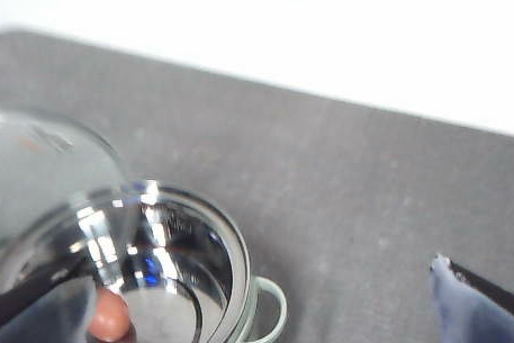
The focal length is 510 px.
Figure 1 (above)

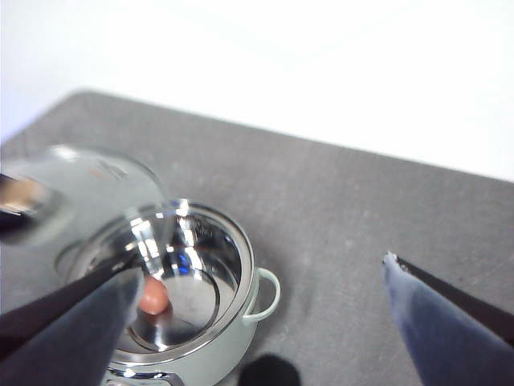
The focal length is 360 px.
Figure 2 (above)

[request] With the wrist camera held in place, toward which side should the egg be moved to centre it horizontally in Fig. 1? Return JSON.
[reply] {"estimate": "right"}
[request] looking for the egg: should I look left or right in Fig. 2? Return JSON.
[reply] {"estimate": "left"}
